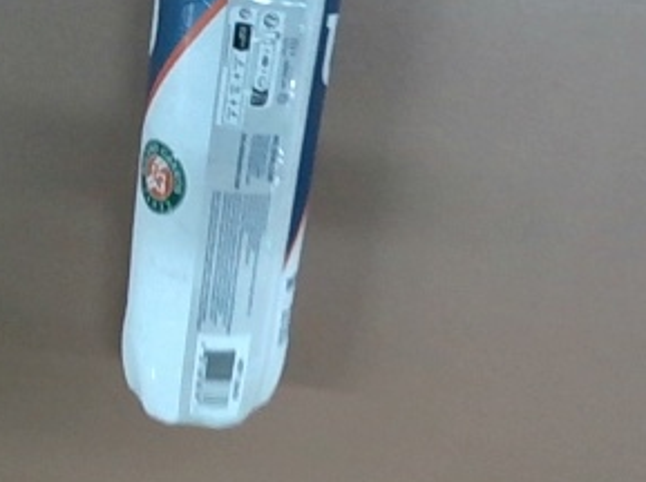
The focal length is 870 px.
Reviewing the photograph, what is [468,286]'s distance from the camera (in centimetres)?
43.4

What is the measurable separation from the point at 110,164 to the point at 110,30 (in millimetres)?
63

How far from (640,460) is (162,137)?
31.3 centimetres

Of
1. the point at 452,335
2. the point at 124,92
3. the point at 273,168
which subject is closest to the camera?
the point at 273,168

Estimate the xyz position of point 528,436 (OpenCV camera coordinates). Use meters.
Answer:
(0.113, 0.107, 0.464)

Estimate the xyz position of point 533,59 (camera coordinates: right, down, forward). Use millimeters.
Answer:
(97, -83, 390)

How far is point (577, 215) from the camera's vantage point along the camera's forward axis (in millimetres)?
416

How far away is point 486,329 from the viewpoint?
0.442m

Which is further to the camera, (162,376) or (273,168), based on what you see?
(162,376)

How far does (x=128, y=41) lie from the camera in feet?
1.311

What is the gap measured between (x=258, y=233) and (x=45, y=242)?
13.5cm

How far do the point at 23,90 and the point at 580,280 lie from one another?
0.925 ft

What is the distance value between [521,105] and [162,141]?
0.165m

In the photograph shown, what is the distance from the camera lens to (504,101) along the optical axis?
15.65 inches

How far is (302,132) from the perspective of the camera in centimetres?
35.3

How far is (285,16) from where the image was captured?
326 mm

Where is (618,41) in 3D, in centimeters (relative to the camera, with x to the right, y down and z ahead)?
(13.5, -9.1, 38.4)

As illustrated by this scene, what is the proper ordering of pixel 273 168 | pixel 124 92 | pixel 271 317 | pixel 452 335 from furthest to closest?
1. pixel 452 335
2. pixel 124 92
3. pixel 271 317
4. pixel 273 168

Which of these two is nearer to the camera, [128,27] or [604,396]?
[128,27]

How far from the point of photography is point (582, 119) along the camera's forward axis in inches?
15.67

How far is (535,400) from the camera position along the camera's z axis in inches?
17.96

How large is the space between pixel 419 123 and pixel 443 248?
0.065 m
